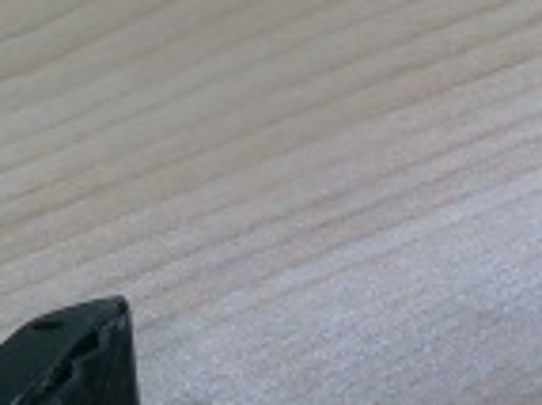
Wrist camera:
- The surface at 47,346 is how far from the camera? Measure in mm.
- Somewhere near 80mm.
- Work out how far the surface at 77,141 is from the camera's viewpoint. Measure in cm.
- Estimated at 13.5cm.
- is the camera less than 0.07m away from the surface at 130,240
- no
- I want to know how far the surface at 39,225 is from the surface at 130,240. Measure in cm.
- They're about 1.4cm apart.
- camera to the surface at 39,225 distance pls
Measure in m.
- The depth is 0.126m.
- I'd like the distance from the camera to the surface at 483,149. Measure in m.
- That's 0.126m.
